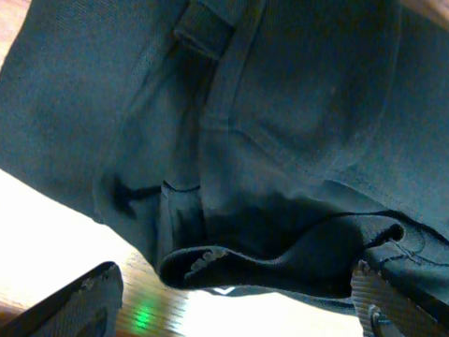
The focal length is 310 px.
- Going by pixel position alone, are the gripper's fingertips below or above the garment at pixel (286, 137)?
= below
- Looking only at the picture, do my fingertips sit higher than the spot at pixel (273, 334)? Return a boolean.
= true
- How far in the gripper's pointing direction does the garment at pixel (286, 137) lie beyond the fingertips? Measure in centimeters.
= 8.1
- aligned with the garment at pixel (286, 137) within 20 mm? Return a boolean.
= false
